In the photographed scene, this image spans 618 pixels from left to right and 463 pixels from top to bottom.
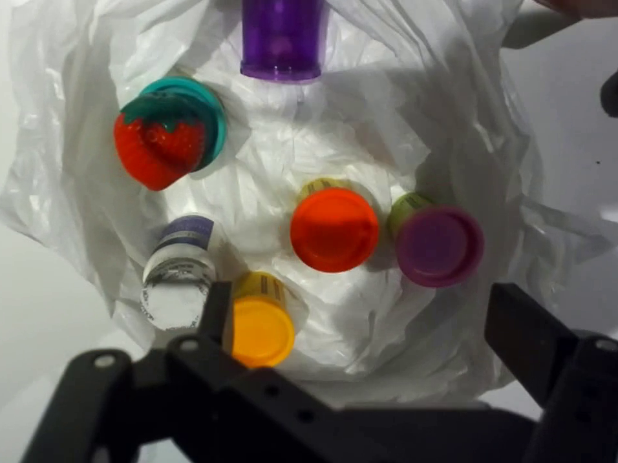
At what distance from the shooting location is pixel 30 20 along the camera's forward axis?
0.694 feet

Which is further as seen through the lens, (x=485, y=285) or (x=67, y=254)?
(x=485, y=285)

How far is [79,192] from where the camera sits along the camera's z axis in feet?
0.741

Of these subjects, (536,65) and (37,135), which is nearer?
(37,135)

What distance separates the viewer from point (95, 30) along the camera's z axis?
0.718ft

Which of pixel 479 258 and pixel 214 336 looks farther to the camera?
pixel 479 258

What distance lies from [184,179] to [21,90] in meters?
0.109

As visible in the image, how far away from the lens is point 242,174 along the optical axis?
0.304 metres

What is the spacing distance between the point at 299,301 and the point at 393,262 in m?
0.073

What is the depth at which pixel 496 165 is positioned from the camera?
0.869 feet

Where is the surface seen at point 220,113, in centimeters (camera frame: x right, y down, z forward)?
(-4.7, -6.3, 24.8)

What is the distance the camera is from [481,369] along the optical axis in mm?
296

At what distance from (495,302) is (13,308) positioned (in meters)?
0.341

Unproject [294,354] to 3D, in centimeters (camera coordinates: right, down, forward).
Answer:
(-1.1, 9.3, 35.7)

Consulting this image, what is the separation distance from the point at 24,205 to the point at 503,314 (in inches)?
8.68

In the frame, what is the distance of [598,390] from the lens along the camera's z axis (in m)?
0.096

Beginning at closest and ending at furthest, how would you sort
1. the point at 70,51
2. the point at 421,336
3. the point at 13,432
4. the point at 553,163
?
the point at 70,51 → the point at 553,163 → the point at 421,336 → the point at 13,432

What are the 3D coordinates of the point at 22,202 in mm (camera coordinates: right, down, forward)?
(-144, -15, 229)

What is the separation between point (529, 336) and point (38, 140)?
0.220 meters

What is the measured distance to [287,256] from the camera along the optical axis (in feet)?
1.089

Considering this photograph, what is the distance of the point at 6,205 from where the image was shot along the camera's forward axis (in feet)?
0.766

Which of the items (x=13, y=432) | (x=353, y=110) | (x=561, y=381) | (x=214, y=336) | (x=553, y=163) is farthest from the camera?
(x=13, y=432)

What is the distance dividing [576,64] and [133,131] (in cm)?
26.4
